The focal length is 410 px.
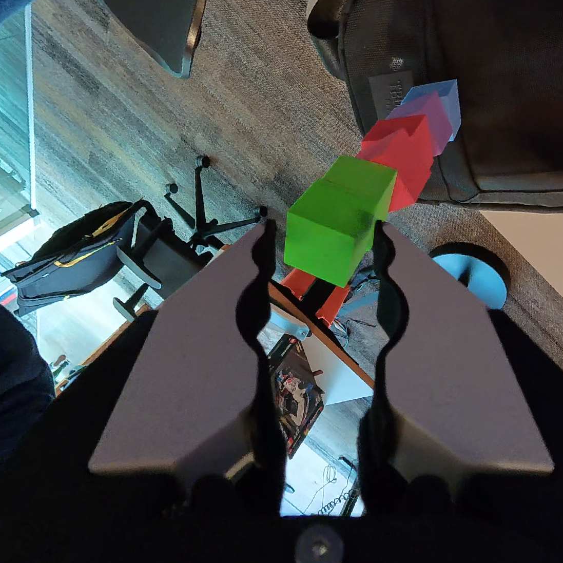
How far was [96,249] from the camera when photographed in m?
1.875

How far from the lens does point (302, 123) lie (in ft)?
5.538

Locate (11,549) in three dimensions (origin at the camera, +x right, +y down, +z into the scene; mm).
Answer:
(-34, 34, 58)

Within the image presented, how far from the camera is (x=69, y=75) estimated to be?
7.600 ft

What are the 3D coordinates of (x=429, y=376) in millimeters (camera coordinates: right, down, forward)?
(28, 17, 75)

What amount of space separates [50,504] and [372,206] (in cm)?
12.1

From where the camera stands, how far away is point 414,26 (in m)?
0.211

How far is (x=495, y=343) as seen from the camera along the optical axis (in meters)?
0.081

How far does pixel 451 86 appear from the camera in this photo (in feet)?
0.692

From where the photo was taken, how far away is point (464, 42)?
205mm

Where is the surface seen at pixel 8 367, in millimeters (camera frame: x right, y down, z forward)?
(-151, 47, 255)

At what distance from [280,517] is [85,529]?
0.026 metres

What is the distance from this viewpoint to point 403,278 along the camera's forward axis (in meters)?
0.101

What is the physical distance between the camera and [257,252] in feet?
0.379
